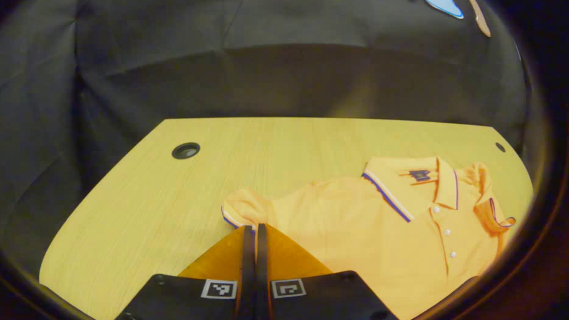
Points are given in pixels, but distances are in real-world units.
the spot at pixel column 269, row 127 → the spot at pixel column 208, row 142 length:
13.2 cm.
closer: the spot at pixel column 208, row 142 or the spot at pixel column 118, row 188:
The spot at pixel column 118, row 188.
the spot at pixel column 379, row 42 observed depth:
32.2 cm.
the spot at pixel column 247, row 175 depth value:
28.1 cm.
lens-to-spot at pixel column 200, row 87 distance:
42.0 cm.
